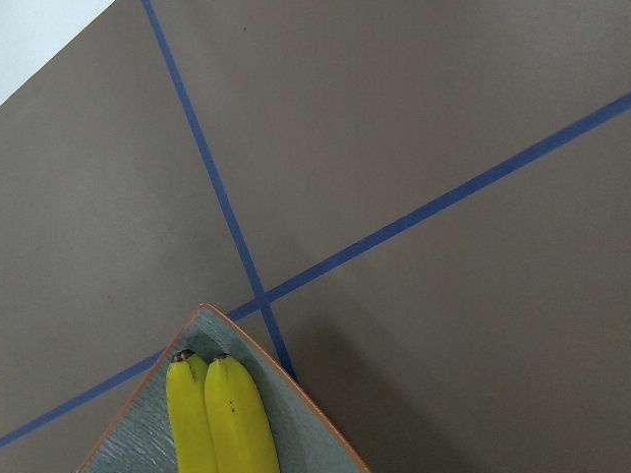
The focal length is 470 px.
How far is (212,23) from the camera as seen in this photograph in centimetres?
48.0

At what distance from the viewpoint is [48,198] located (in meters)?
0.550

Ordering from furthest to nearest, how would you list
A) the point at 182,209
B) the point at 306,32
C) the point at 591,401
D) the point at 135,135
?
the point at 135,135
the point at 182,209
the point at 306,32
the point at 591,401

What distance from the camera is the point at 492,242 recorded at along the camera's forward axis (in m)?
0.346

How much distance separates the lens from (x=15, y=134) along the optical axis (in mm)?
591

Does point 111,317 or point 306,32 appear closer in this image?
point 306,32

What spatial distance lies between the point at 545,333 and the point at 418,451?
125mm

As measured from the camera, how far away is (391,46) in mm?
397

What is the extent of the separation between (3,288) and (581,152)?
619 mm

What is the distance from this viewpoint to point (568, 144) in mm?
333

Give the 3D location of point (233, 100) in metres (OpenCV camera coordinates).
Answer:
(-0.079, -0.132, 0.457)

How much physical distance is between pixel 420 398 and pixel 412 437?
3.0cm

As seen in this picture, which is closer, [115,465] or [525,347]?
[525,347]

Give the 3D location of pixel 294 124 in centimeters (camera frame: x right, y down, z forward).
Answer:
(-1.9, -10.1, 42.6)

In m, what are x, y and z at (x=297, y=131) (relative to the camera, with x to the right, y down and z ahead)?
(-0.016, -0.094, 0.424)

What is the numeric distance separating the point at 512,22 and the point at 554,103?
7.3cm

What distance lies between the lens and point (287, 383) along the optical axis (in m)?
0.332

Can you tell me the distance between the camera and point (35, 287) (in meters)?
0.540

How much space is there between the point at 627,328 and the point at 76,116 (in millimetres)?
573

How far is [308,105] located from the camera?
0.422 metres

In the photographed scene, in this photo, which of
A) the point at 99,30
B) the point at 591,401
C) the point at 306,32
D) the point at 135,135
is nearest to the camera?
the point at 591,401
